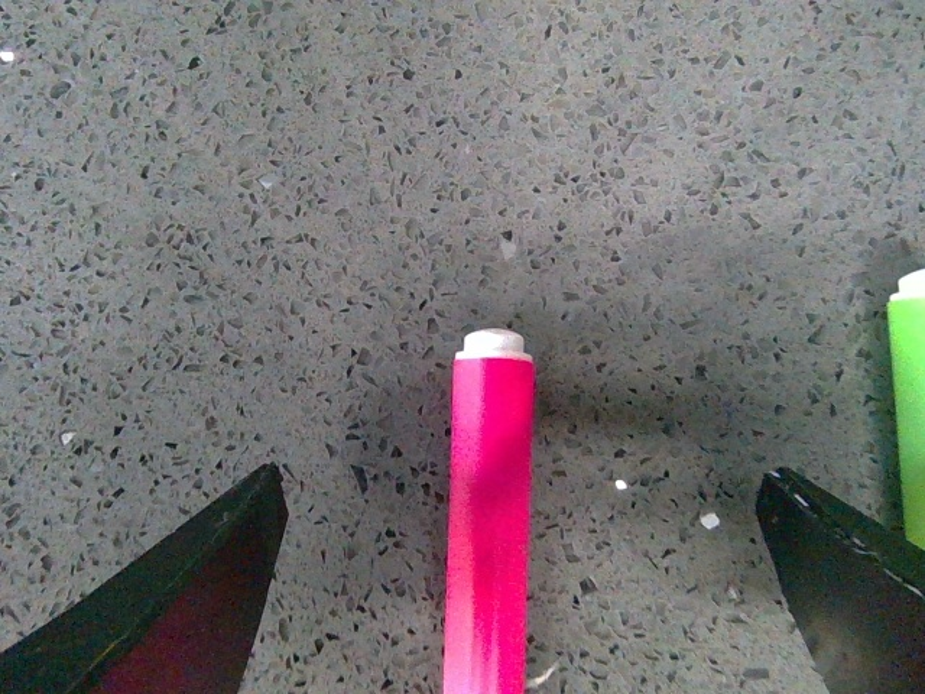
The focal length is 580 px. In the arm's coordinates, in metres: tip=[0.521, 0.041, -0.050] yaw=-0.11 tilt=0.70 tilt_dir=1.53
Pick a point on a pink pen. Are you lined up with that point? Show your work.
Pink pen: pixel (493, 369)
Spot straight below the gripper: (508, 482)
Gap right in the picture ~ -0.002 m
Gap up in the picture ~ 0.020 m
Picture right, in the arm's axes = (cos(yaw), sin(yaw)) = (cos(-0.11), sin(-0.11)) = (0.994, -0.110)
Picture up, in the arm's axes = (-sin(yaw), cos(yaw)) = (0.110, 0.994)
Move = gap right * picture right + gap up * picture up = -0.002 * (0.994, -0.110) + 0.020 * (0.110, 0.994) = (0.000, 0.020) m
Target = tip + move = (0.521, 0.041) + (0.000, 0.020) = (0.521, 0.061) m
Distance to move = sqrt(0.000**2 + 0.020**2) = 0.02000 m
Lined up (within 0.02 m)? 0.02000 >= 0.02, so no
